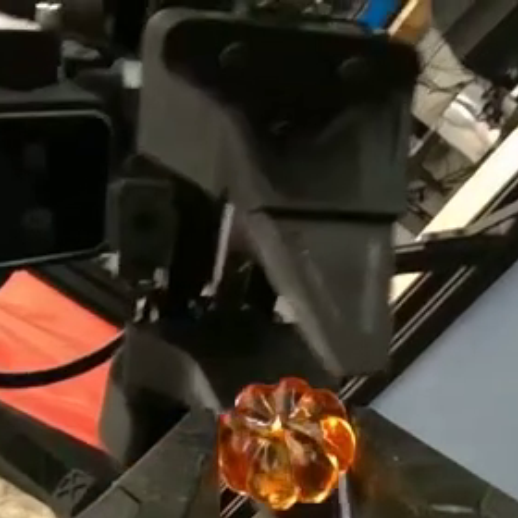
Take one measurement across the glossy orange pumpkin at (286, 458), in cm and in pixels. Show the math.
Real span ≈ 2.3 cm
Endpoints: (286, 378), (286, 509)
Span in the image = 509 - 378 = 131 px
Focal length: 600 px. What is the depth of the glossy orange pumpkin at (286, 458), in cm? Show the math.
Depth = focal length · real span / span in the image = 600 · 2.3 / 131 = 10.5 cm
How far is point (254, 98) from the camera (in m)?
0.125
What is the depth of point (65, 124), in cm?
15.8
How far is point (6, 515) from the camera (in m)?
1.922
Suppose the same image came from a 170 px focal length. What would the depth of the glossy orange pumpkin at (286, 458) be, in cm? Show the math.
Depth = focal length · real span / span in the image = 170 · 2.3 / 131 = 3.0 cm
